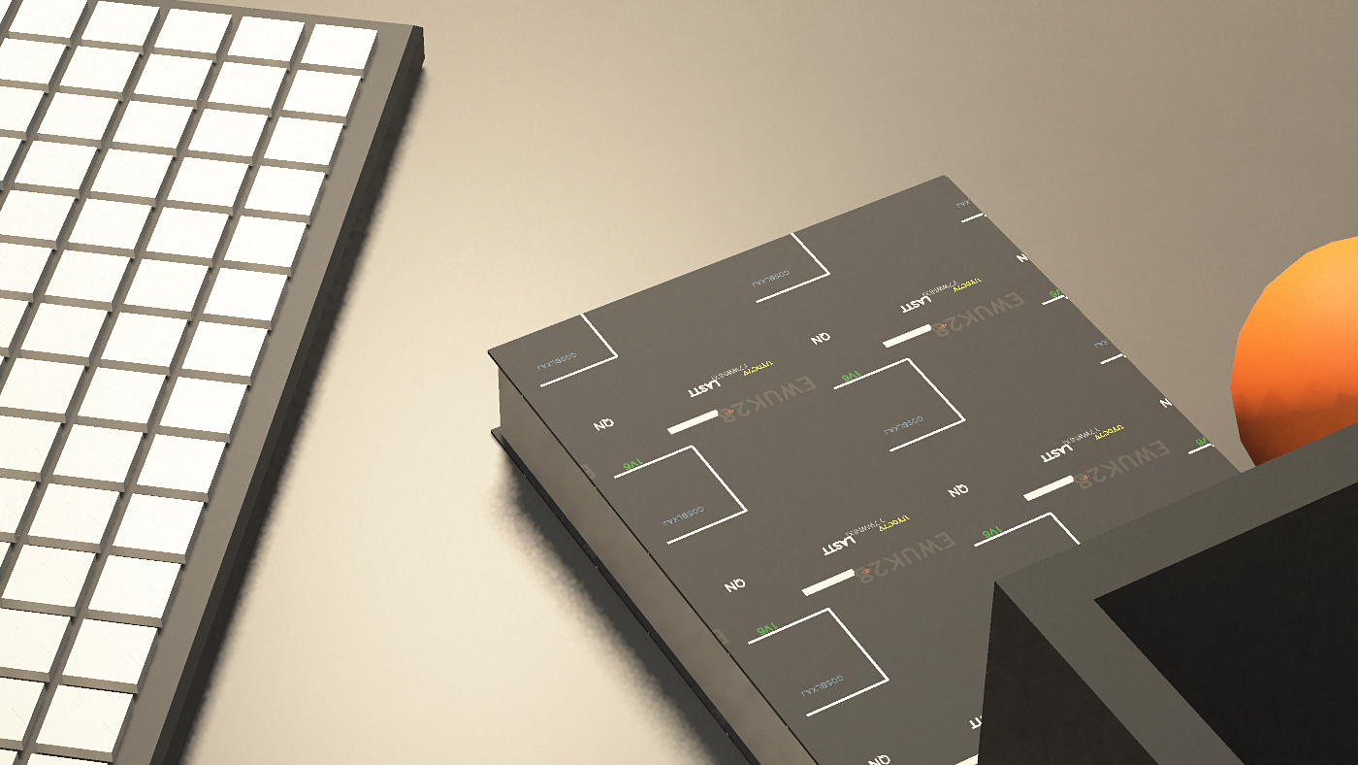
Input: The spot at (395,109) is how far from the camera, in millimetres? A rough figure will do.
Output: 888 millimetres.
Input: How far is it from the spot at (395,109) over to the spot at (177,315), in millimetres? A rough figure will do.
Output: 93 millimetres.
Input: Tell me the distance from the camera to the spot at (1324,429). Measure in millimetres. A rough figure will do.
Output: 760 millimetres.
